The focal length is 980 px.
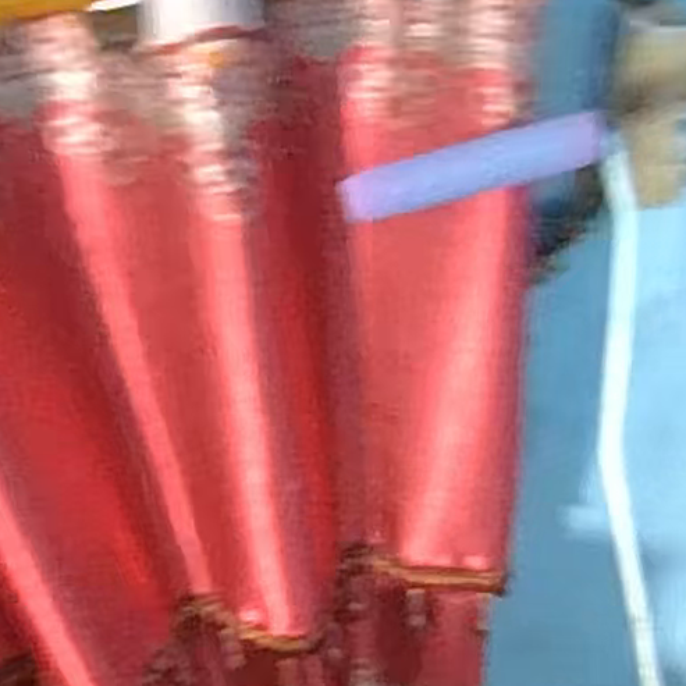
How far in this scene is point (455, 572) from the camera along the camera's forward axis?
72.8 cm

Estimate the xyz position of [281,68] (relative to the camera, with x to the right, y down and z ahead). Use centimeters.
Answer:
(-3.1, -13.7, 53.5)

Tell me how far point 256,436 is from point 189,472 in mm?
63

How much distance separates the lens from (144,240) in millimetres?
527

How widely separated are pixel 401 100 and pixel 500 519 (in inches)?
12.88

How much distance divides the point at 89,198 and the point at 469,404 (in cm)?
29.5

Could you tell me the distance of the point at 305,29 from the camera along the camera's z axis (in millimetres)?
528

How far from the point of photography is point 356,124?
0.552 meters

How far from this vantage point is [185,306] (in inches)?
21.55

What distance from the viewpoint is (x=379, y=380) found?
2.163 ft

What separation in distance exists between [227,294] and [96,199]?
8.0 centimetres

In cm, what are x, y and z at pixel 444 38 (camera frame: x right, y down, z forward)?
(5.1, -14.7, 51.5)

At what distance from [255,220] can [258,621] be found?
0.324 meters

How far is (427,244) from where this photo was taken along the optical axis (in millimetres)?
593

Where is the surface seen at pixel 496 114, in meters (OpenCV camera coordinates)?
(0.078, -0.112, 0.519)

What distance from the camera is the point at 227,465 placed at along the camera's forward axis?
2.010ft

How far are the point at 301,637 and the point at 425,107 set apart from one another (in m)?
0.381

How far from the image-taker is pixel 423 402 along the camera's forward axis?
67.9 centimetres
